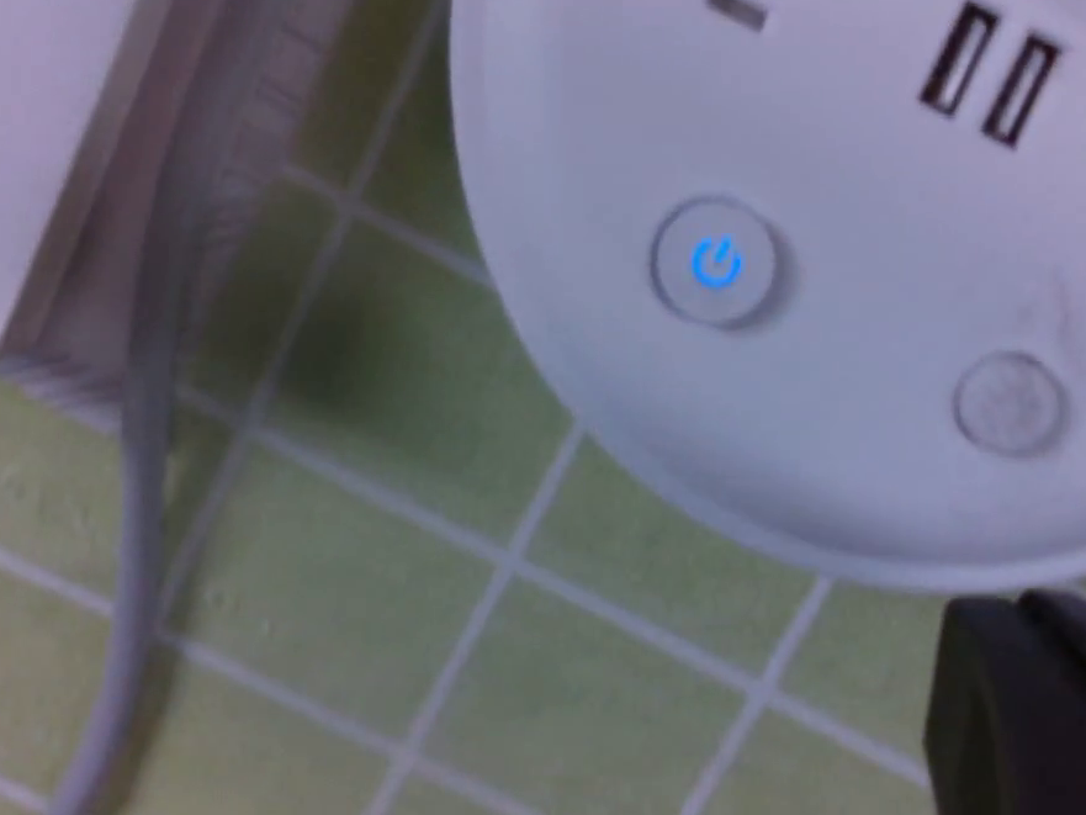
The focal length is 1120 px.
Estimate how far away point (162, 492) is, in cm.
18.4
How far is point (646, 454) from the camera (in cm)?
15.6
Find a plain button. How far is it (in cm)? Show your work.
Position in the image: (1008, 401)
Edges: (954, 404), (1066, 404)
Span in the image = 1066 − 954 = 112 px
Physical span ≈ 1.5 cm
Depth = focal length × physical span ÷ span in the image = 1120 × 1.5 ÷ 112 = 15.0 cm
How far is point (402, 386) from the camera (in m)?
0.181
